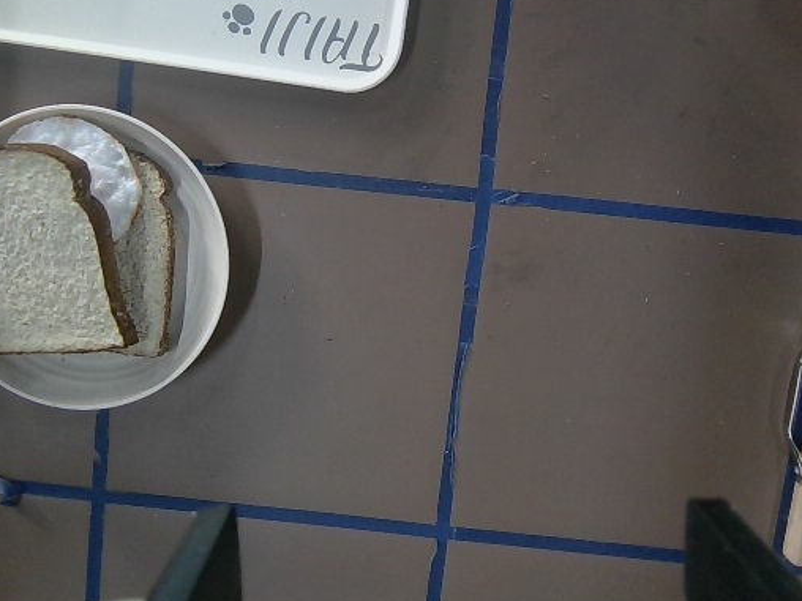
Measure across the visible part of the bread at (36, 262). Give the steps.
Physical span ≈ 13.1 cm
Endpoints: (8, 147), (59, 351)
Apparent span = √((59 − 8)² + (351 − 147)²) = 210 px
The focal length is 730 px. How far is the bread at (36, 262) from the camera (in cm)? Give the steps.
Distance from the camera = focal length × physical span / apparent span = 730 × 13.1 / 210 = 45.5 cm
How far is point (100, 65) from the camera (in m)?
0.48
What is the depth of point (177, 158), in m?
0.47
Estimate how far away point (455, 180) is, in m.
0.49
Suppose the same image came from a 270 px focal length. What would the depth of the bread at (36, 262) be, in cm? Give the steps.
Distance from the camera = focal length × physical span / apparent span = 270 × 13.1 / 210 = 16.8 cm
